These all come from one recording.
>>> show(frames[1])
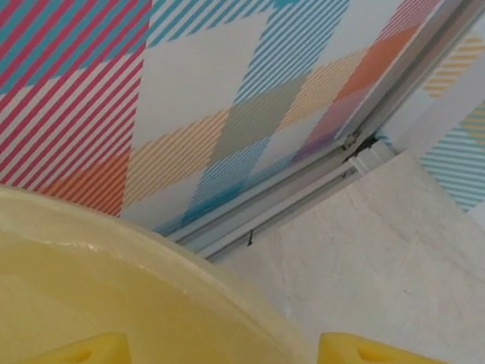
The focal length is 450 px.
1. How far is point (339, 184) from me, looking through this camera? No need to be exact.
55 cm
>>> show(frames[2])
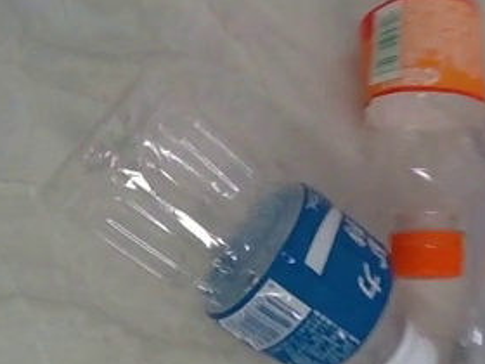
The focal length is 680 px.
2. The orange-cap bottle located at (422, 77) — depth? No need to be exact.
26 cm
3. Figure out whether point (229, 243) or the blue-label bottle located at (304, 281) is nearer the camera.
the blue-label bottle located at (304, 281)
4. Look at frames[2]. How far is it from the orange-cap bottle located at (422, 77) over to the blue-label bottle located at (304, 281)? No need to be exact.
9 cm
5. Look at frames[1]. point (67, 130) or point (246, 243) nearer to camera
point (67, 130)
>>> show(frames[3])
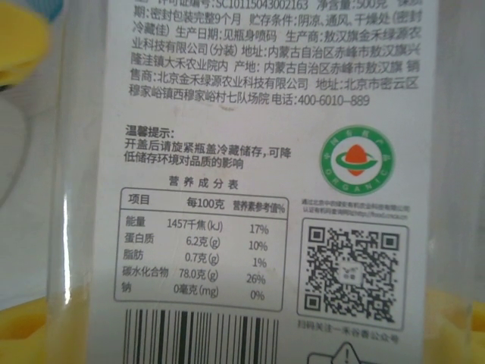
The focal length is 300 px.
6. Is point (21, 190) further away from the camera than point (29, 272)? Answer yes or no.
yes
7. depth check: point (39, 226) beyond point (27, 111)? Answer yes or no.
no
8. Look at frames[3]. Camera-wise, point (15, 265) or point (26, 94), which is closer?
point (15, 265)
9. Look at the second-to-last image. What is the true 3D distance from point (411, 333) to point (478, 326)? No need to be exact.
4 cm
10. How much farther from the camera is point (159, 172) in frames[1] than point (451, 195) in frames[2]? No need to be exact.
8 cm
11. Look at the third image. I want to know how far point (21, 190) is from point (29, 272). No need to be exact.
12 cm
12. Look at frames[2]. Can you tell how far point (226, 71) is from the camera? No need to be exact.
31 cm
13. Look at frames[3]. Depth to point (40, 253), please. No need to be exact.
31 cm
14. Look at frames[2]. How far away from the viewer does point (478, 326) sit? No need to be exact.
28 cm
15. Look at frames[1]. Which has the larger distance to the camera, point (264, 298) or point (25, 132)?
point (264, 298)
